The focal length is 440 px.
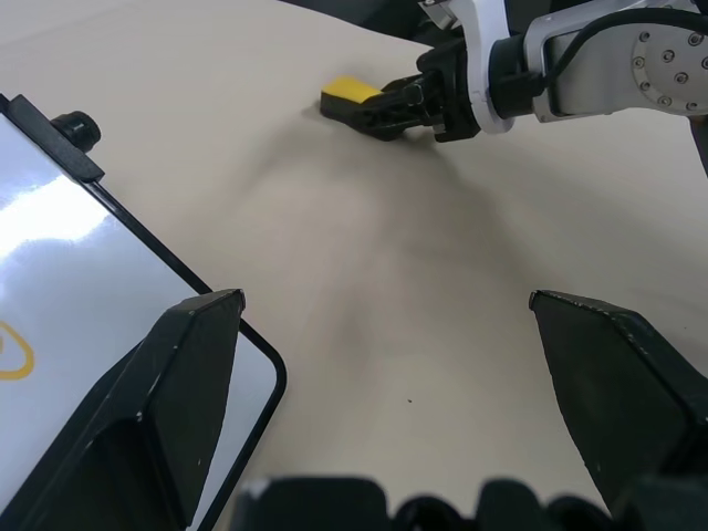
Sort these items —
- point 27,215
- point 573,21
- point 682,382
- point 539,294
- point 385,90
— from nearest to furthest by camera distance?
point 682,382 < point 539,294 < point 27,215 < point 573,21 < point 385,90

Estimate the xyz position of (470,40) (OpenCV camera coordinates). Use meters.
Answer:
(0.073, -0.141, 0.269)

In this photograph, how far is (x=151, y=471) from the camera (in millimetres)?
61

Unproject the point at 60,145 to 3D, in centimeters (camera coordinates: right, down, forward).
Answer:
(-10.5, -4.4, 15.4)

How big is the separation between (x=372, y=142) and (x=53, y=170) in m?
0.247

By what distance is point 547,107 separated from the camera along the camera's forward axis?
0.260m

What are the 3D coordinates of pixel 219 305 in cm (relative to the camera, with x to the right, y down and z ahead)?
(-2.7, 0.8, 8.8)

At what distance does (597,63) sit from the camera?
23.3cm

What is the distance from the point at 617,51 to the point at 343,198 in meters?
0.179

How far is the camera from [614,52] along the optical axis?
224mm

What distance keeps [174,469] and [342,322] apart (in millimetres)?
176

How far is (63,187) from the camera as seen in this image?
0.506ft

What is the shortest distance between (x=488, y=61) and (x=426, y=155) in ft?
0.313

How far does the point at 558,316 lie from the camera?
0.093 metres

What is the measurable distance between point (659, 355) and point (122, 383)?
0.081 m

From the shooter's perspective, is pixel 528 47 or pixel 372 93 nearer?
pixel 528 47

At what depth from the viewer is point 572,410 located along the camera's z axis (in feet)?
0.279

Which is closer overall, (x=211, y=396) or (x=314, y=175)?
(x=211, y=396)

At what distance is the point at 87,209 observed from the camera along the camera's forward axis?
156 millimetres

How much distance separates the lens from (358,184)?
0.320 metres

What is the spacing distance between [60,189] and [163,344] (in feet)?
0.395

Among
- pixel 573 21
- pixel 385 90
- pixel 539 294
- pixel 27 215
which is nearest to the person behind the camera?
pixel 539 294

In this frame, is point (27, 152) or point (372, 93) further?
point (372, 93)
